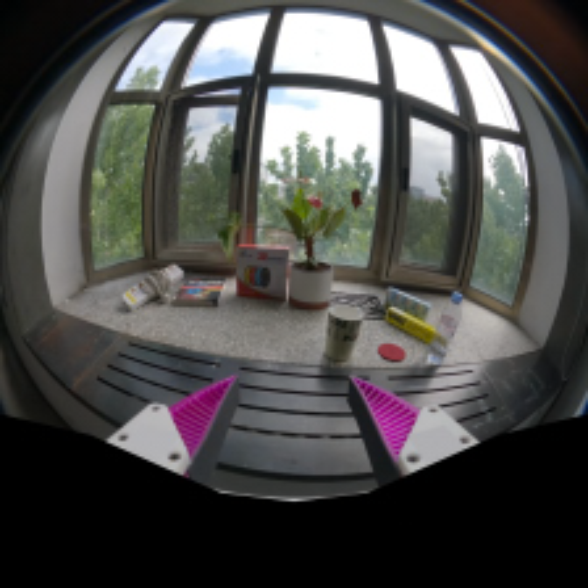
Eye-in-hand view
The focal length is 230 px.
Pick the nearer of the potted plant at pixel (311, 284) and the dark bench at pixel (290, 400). the dark bench
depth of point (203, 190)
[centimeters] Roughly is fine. 109 cm
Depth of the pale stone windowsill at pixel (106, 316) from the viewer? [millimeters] 661 mm
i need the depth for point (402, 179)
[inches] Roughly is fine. 37 in
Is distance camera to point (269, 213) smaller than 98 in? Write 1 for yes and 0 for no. 1
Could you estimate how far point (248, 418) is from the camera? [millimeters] 394 mm
